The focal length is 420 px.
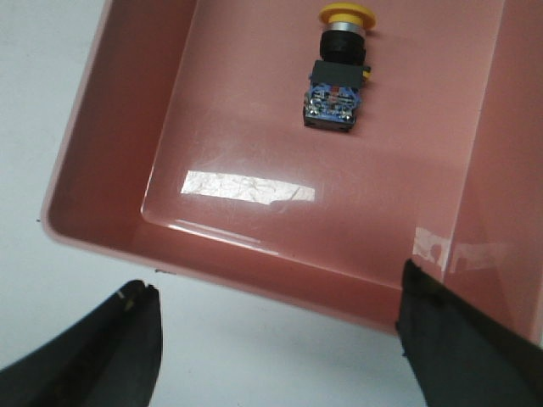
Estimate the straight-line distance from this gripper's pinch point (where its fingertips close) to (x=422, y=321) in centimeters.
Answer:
3.7

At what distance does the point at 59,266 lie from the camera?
30.7 centimetres

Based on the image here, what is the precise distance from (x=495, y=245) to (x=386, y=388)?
125 mm

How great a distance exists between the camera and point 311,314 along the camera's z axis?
0.292m

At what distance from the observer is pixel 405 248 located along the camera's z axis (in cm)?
28.9

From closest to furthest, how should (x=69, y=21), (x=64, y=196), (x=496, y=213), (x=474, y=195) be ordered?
(x=64, y=196) → (x=496, y=213) → (x=474, y=195) → (x=69, y=21)

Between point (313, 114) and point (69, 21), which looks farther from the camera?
point (69, 21)

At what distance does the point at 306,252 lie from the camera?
0.291 metres

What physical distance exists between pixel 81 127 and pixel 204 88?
113 millimetres

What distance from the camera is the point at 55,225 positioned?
207 mm

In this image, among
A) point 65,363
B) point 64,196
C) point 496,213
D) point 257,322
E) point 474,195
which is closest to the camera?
point 65,363

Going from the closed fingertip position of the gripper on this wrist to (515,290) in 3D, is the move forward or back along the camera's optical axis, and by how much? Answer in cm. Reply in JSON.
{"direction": "forward", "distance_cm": 8.8}

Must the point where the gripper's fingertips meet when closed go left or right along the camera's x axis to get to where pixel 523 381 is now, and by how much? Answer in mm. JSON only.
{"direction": "right", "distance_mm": 36}

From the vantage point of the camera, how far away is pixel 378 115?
30.0 cm

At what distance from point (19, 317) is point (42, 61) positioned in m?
0.192

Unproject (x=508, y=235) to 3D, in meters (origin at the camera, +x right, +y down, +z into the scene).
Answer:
(0.126, 0.022, 0.222)

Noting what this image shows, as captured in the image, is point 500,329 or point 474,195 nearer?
point 500,329

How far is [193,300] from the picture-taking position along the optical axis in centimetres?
29.8

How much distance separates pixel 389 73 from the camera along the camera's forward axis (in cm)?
30.3

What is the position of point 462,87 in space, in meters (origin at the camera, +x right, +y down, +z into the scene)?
(0.138, -0.075, 0.299)

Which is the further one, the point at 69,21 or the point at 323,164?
the point at 69,21

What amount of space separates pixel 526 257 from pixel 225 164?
190mm

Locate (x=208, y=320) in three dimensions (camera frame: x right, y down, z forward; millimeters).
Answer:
(-43, 90, 297)

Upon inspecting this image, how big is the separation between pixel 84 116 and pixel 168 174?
9.3 cm

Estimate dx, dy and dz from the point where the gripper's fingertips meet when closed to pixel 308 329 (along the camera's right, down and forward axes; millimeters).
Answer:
(24, 63, 175)

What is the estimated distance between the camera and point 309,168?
0.297 metres

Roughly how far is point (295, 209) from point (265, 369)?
113 mm
